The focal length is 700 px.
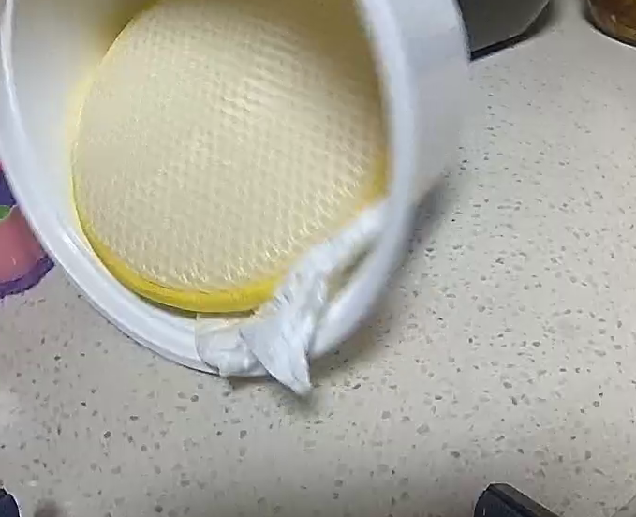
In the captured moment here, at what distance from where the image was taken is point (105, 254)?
7.60 inches

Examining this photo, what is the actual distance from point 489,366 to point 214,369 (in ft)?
0.249

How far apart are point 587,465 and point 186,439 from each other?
0.344 feet

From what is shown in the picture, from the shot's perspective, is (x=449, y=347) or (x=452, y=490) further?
(x=449, y=347)

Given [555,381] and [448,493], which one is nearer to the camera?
[448,493]

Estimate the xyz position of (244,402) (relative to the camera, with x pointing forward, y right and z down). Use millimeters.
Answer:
(186, -20, 39)

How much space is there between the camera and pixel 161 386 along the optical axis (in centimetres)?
19.3

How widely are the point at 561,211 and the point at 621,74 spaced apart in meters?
0.133

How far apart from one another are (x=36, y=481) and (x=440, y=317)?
0.410ft

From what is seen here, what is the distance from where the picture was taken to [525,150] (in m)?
0.273

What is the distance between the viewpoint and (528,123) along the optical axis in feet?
0.946

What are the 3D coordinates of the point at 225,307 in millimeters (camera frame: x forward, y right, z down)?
(181, -24, 13)

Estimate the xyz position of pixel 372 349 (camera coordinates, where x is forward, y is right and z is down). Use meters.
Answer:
(0.197, 0.016, 0.026)

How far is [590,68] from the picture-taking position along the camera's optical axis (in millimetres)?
329

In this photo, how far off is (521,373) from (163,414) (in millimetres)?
100

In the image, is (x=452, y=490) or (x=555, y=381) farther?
(x=555, y=381)

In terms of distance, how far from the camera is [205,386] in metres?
0.192

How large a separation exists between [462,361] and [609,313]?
5.1cm

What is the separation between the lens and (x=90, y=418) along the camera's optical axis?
0.186m

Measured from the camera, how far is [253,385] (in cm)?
19.0

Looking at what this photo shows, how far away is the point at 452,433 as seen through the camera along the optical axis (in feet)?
0.567
